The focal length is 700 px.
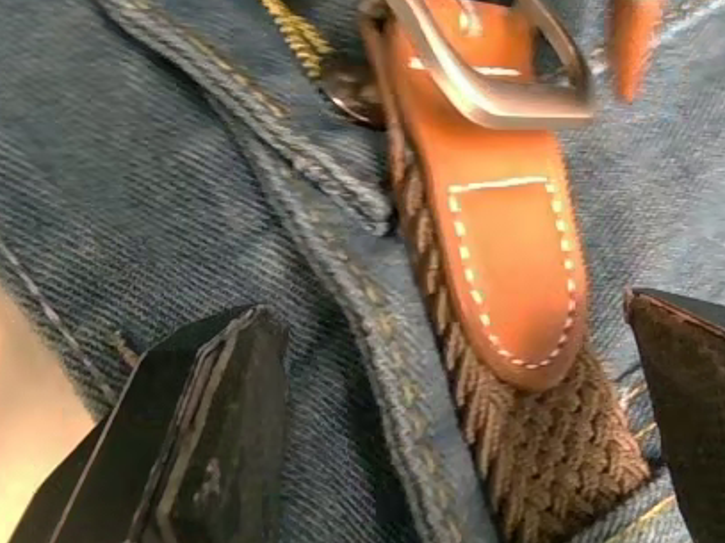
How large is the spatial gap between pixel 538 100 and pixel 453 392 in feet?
0.14

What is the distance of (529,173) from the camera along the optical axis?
0.10 metres

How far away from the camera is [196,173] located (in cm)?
10.0

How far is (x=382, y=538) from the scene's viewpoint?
9.4 centimetres

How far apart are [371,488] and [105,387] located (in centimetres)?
3.7

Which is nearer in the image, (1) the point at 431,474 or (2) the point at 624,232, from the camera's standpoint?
(1) the point at 431,474

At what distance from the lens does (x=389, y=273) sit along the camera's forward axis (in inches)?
3.81

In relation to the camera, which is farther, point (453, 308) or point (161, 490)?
point (453, 308)

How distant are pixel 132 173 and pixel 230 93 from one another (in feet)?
0.06

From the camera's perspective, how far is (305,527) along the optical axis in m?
0.09

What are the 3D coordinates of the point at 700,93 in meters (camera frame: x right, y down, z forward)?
(0.064, -0.034, 0.128)

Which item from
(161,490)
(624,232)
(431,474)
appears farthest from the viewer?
(624,232)

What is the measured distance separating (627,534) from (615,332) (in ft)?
0.11

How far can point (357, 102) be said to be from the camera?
0.10 meters

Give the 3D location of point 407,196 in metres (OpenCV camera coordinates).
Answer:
(0.006, -0.010, 0.096)

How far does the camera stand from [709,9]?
5.25 inches

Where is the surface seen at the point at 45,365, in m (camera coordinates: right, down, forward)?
(-0.044, 0.013, 0.099)

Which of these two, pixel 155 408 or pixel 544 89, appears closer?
pixel 155 408

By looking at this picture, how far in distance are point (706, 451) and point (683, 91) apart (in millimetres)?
73

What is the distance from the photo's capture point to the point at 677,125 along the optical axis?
4.93 inches

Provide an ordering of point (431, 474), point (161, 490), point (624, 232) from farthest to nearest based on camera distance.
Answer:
1. point (624, 232)
2. point (431, 474)
3. point (161, 490)

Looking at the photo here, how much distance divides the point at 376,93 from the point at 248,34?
0.02 metres

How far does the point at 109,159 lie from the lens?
98mm
